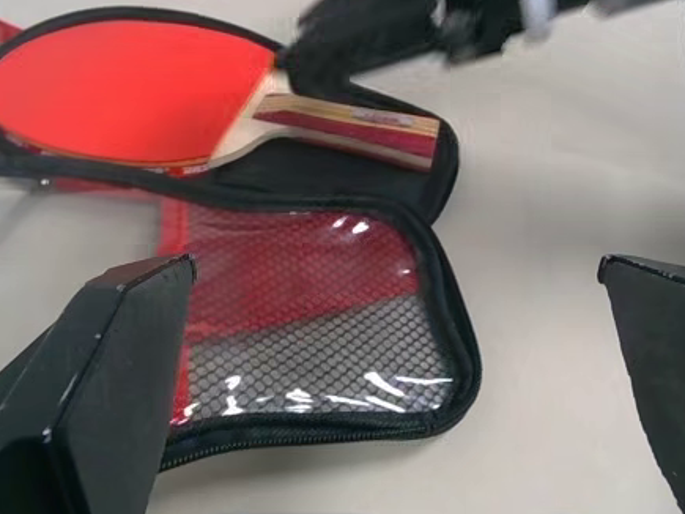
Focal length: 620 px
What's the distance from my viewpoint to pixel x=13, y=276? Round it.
Estimated at 26 centimeters.
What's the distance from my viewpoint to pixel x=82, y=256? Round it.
Estimated at 28 centimeters.
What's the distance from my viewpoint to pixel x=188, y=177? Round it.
Estimated at 31 centimeters.
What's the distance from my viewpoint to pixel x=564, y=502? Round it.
Estimated at 22 centimeters.
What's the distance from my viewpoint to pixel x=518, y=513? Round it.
Estimated at 21 centimeters.
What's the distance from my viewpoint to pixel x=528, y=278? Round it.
Estimated at 29 centimeters.
